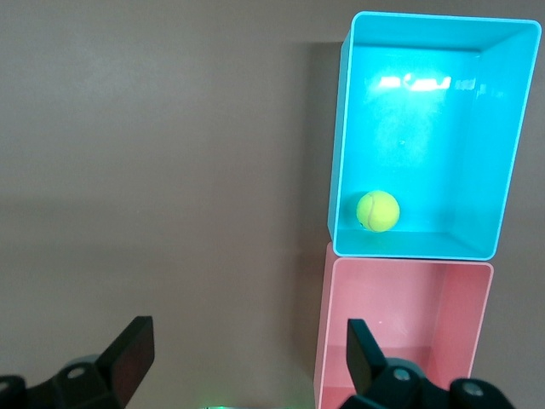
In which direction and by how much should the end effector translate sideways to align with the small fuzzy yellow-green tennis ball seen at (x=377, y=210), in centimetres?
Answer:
Approximately 17.0 centimetres right.
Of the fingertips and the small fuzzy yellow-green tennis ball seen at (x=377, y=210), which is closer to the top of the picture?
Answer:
The small fuzzy yellow-green tennis ball seen at (x=377, y=210) is nearer the top of the picture than the fingertips.
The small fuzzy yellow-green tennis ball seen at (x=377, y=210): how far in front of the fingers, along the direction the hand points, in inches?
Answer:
Approximately 13.3 inches.
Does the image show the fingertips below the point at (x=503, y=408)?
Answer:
No.
